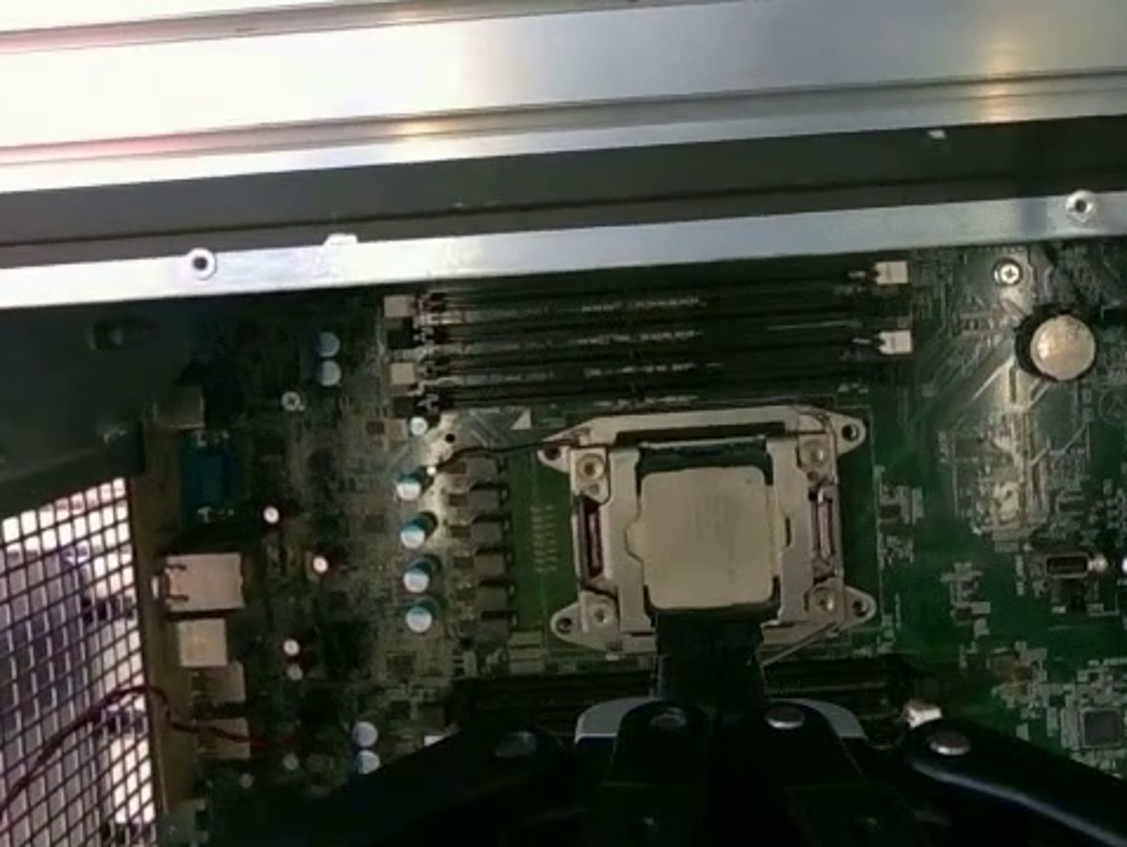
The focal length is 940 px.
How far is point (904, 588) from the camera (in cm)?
29.5
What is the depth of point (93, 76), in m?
0.323
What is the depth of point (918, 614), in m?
0.295
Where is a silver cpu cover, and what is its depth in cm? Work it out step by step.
Location: (706, 513)
Opposite edges: (577, 538), (838, 521)
Size in pixels = sqrt((838 - 577)**2 + (538 - 521)**2) = 262 px
Real size ~ 8.2 cm
Distance = focal length * real size / size in pixels = 940 * 8.2 / 262 = 29.4 cm
